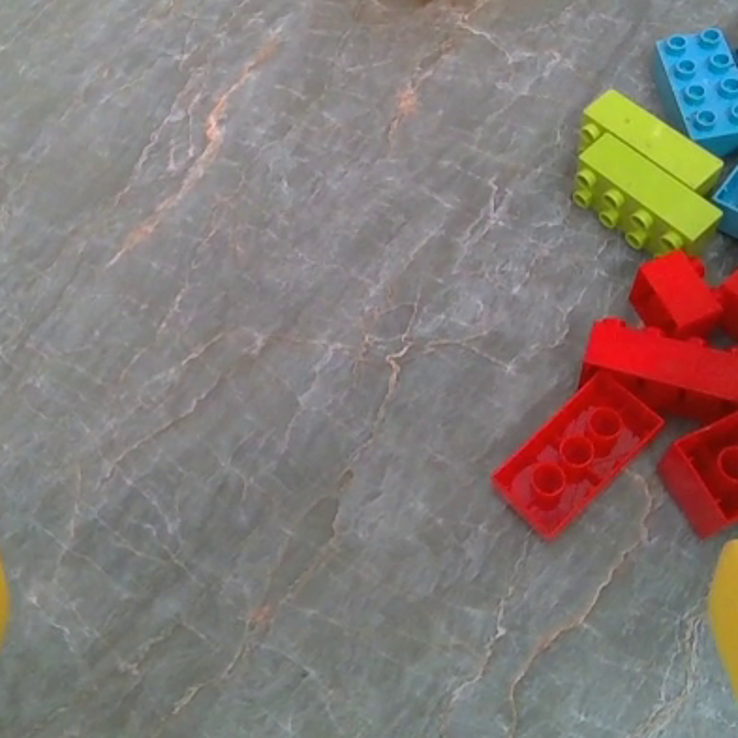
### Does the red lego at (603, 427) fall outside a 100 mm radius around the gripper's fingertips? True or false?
True.

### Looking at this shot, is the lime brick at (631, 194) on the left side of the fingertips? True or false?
False.

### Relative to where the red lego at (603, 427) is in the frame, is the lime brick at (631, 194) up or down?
up

